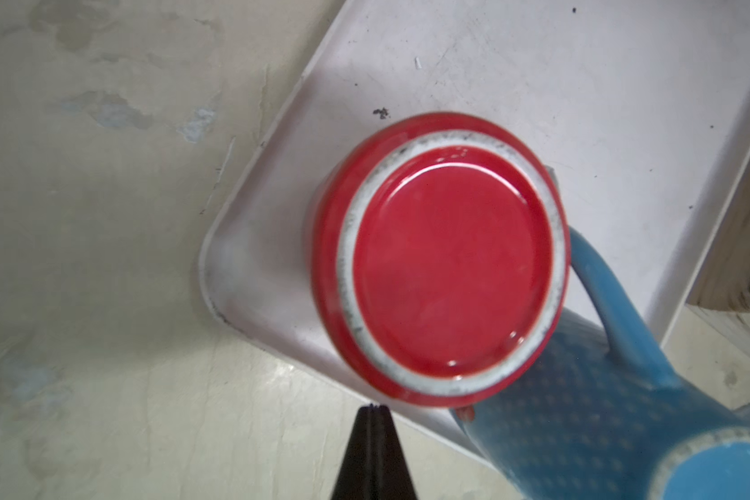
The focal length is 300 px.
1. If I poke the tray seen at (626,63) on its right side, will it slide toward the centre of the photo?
Yes
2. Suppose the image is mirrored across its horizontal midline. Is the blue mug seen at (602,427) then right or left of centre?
Right
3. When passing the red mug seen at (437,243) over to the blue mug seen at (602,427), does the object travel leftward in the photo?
No
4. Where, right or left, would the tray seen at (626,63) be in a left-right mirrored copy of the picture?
Left
